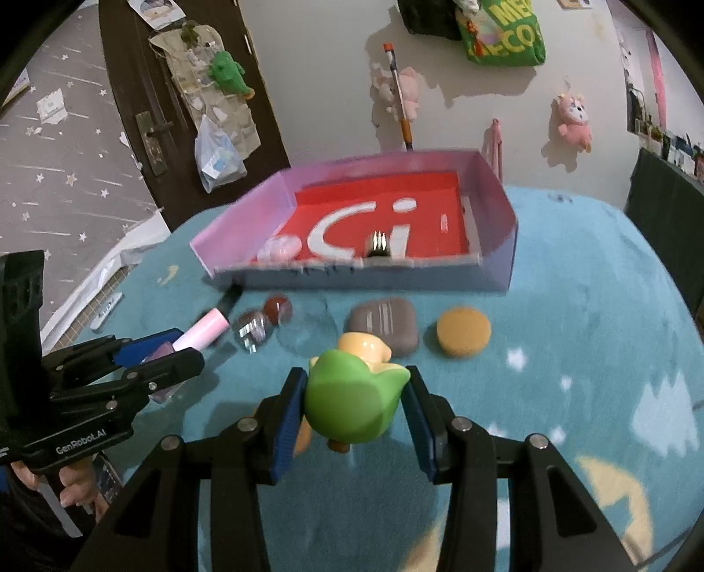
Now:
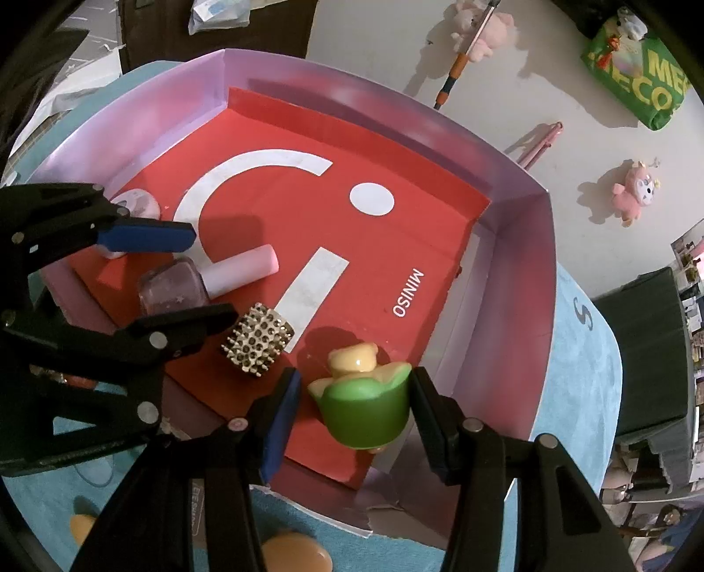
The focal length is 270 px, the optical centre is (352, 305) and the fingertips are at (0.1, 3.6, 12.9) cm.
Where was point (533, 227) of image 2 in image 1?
[483, 173]
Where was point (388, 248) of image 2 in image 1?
[424, 215]
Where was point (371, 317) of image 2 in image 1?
[433, 237]
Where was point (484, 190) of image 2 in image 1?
[454, 171]
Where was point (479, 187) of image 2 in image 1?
[451, 171]
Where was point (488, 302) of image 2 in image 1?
[489, 216]
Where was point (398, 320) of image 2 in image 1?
[447, 233]
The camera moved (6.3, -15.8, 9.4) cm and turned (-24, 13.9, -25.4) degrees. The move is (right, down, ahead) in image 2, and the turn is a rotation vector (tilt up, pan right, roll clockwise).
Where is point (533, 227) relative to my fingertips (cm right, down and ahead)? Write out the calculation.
Same point in image 1: (483, 173)
Lens distortion: too large to triangulate
Estimated depth ~ 14.8 cm
Right of the camera ~ 12.3 cm
Down from the camera ~ -5.3 cm
From the fingertips = (right, down, depth) - fingertips = (12.3, -5.3, 14.8) - (0.1, 3.6, 12.9) = (12.2, -8.9, 1.9) cm
Between the fingers? no
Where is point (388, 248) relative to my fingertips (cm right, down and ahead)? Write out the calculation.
Same point in image 1: (424, 215)
Lens distortion: small
With the camera's turn undone = (424, 215) rotated by (24, -13.9, 25.4) degrees = (431, 111)
Disparity in y = 111 - 248 = -137 px
Pixels from centre = 111 - 305 = -194 px
Depth = (focal length * move down - pixels from centre * move ahead) / disparity = (270 * (-15.8) - (-194) * 9.4) / (-137) = (-4266 - (-1823.6)) / (-137) = -2442.4 / (-137) = 17.8 cm
Right of the camera = (x - centre x) * depth / focal length = (388 - 352) * 17.8 / 270 = 2.4 cm
Down from the camera = (y - centre y) * depth / focal length = (248 - 305) * 17.8 / 270 = -3.8 cm
From the fingertips = (right, down, depth) - fingertips = (2.4, -3.8, 17.8) - (0.1, 3.6, 12.9) = (2.3, -7.4, 4.9) cm
Between the fingers? no
